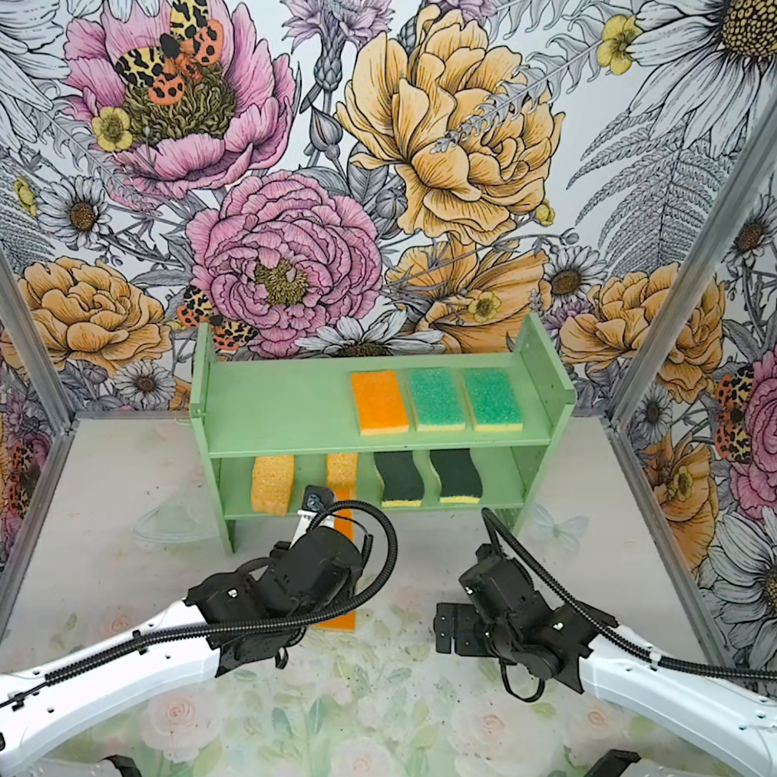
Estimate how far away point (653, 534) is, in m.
1.077
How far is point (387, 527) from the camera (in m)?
0.607
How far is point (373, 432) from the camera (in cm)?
83.1
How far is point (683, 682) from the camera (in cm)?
50.7
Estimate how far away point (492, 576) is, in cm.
64.9
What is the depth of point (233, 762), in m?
0.805
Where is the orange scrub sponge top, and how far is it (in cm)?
(381, 410), 84.2 cm
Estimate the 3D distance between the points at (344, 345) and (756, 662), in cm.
86.8
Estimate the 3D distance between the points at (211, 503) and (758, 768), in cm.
69.8
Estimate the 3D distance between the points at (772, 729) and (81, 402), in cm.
124.3
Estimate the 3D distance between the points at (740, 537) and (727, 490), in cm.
8.1
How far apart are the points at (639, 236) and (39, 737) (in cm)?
111.3
